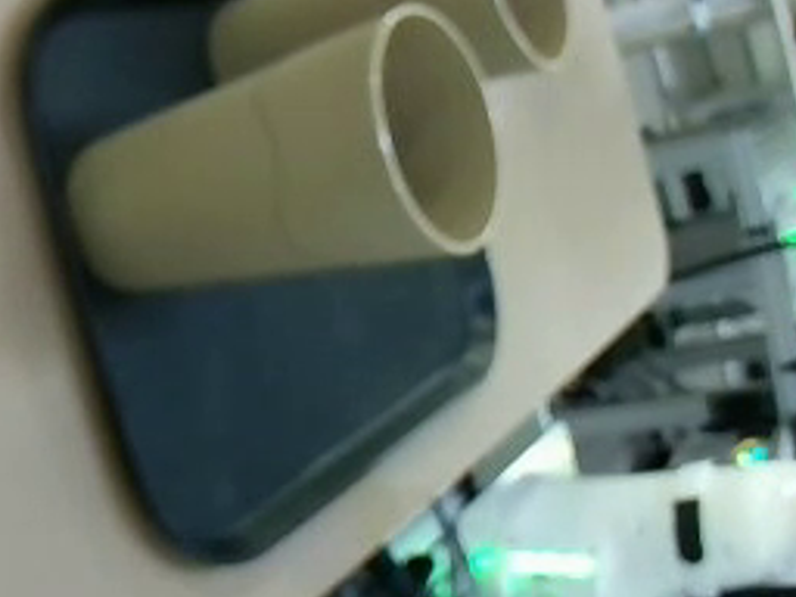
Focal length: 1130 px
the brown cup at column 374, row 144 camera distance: 34.6 centimeters
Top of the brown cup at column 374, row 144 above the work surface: 15.8 centimeters
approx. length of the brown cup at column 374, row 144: 16.6 centimeters
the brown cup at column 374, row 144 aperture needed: 7.1 centimeters
